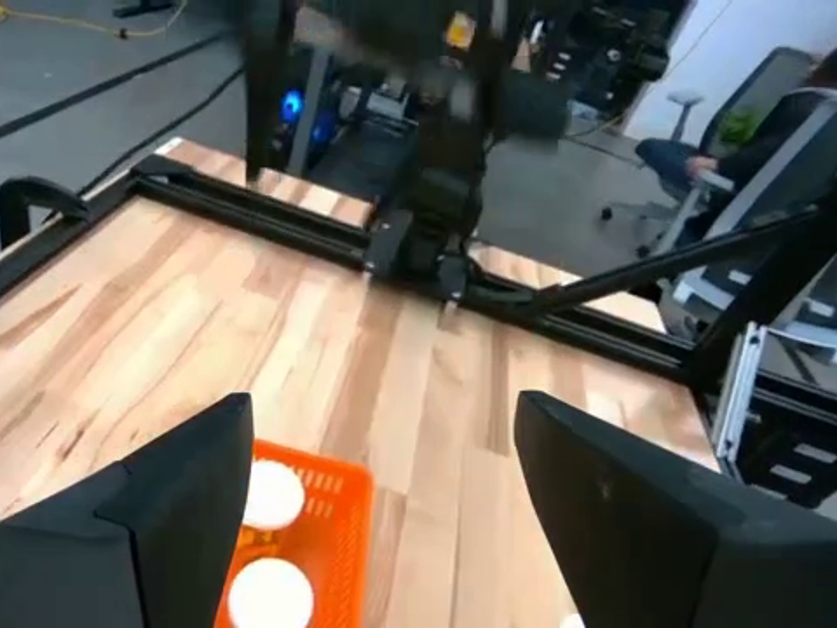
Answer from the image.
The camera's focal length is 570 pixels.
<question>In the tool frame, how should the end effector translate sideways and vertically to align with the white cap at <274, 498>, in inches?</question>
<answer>Left 2.0 inches; down 6.6 inches.</answer>
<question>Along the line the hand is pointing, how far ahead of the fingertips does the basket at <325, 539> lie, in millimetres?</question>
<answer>Roughly 232 millimetres.</answer>
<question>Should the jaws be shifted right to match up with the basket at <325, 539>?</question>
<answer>No.</answer>
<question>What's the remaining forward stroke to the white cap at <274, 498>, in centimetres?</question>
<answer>Roughly 19.2 centimetres.</answer>
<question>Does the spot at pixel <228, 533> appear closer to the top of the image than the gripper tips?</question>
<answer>No.</answer>
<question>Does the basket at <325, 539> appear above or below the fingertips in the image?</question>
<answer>Below.</answer>
